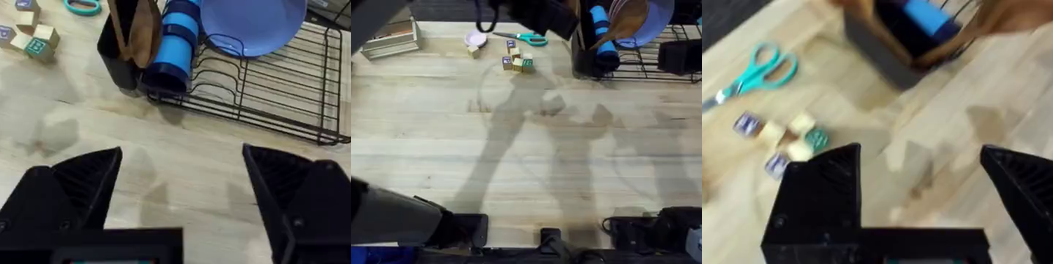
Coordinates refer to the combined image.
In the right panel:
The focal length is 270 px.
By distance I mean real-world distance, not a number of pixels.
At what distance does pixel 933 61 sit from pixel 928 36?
0.066 metres

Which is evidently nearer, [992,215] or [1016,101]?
[992,215]

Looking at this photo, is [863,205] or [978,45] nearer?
[863,205]

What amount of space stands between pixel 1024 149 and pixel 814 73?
0.384 m

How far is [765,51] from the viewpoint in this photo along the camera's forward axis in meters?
0.439

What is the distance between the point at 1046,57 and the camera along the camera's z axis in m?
0.519

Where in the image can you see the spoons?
[1025,16]

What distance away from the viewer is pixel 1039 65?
1.682ft

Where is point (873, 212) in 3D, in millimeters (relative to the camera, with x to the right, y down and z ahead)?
(-6, 127, 421)

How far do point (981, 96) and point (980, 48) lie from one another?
93 millimetres

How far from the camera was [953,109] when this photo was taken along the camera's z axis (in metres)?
0.471

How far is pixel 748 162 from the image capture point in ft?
1.336

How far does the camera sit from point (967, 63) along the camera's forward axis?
1.616 ft

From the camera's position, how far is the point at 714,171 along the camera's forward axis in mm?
398

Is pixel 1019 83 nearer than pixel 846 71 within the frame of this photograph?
No

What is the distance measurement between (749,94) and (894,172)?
0.269 m

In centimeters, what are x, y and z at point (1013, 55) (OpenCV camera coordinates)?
(25.1, -14.1, 50.9)

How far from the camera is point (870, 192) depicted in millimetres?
425
